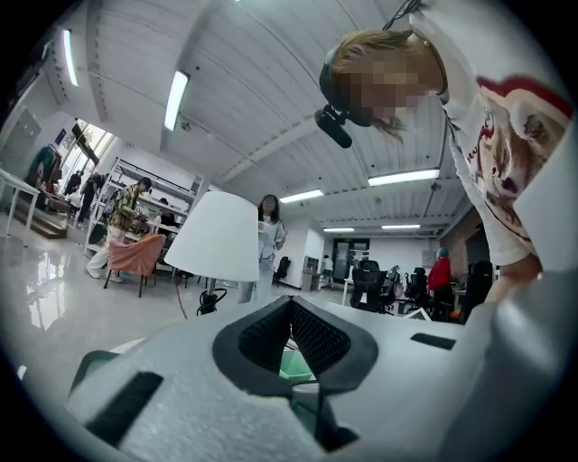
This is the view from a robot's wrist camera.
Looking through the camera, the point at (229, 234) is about 0.25 metres away.
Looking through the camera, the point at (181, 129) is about 2.03 metres away.
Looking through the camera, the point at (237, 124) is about 2.00 metres away.
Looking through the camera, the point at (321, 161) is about 2.59 metres away.
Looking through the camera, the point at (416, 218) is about 3.64 metres away.
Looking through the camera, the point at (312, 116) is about 1.71 metres away.
